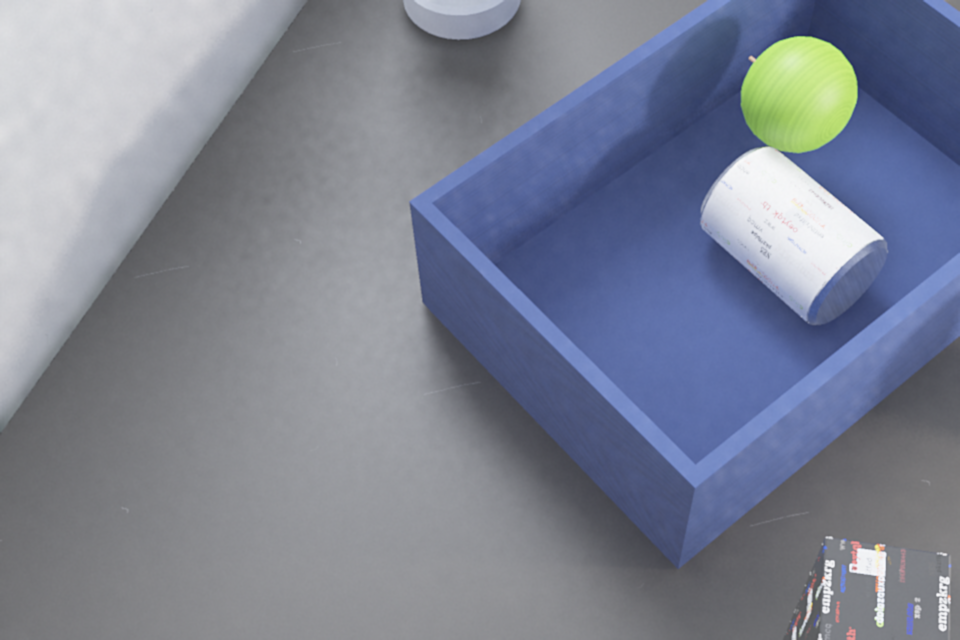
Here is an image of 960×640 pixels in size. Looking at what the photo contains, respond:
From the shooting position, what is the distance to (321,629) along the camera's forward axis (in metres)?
0.909

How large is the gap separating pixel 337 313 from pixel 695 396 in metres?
0.254

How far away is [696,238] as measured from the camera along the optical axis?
104.8 centimetres

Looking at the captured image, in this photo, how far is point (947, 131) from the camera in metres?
1.061

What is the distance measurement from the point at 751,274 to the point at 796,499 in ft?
0.562

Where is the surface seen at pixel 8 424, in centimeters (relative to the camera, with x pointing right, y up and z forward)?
(-31.8, -7.1, 99.3)

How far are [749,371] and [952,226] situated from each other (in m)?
0.193

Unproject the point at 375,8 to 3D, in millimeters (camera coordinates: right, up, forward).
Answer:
(-84, 250, 1179)

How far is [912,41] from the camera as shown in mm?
1035

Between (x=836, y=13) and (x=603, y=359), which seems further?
(x=836, y=13)

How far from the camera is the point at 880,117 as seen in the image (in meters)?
1.099

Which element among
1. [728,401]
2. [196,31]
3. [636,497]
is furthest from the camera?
[196,31]

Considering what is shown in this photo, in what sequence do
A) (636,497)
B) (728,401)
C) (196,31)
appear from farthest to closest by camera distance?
(196,31), (728,401), (636,497)

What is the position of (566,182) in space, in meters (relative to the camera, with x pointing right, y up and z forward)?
(0.061, 0.096, 1.030)

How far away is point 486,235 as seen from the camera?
100.5 cm

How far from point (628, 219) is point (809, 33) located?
8.55 inches

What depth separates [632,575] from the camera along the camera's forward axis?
3.020ft

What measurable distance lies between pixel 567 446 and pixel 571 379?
0.092 m

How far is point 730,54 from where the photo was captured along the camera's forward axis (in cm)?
106.4

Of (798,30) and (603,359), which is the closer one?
(603,359)

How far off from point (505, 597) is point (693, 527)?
12.8 cm

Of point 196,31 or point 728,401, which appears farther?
point 196,31

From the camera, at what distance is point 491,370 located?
994mm
